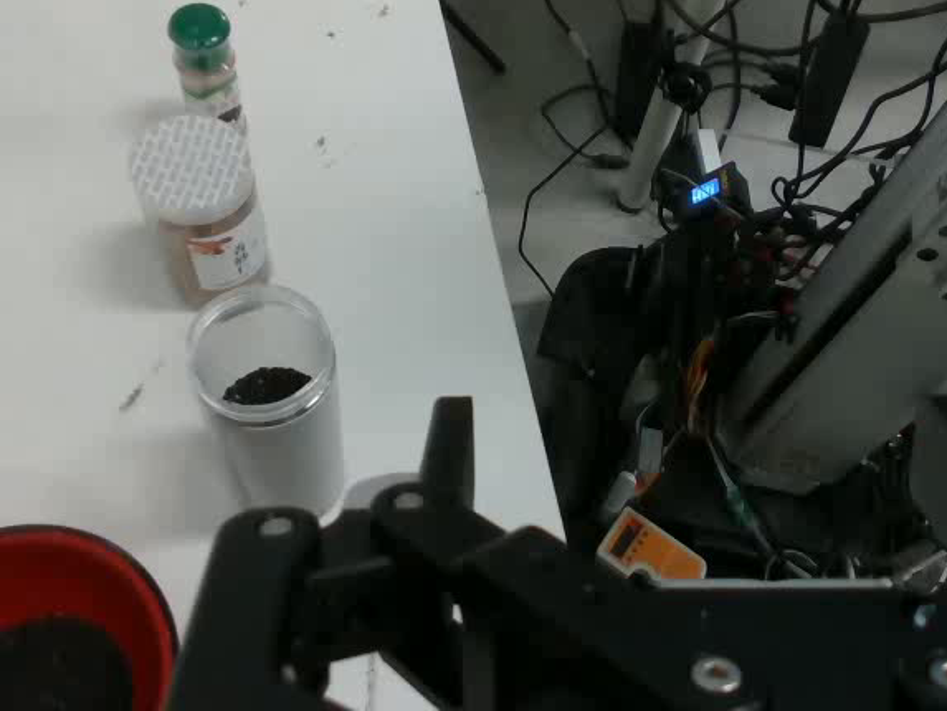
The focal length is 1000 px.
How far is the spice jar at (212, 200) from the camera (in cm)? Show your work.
Real size ≈ 5.9 cm
Edges: (152, 222), (255, 185)
Size in pixels = √((255 - 152)² + (222 - 185)²) = 109 px
Depth = focal length · real size / size in pixels = 1000 · 5.9 / 109 = 54.1 cm
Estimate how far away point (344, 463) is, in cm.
60.3
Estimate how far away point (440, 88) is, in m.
0.75
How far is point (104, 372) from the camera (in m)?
0.61
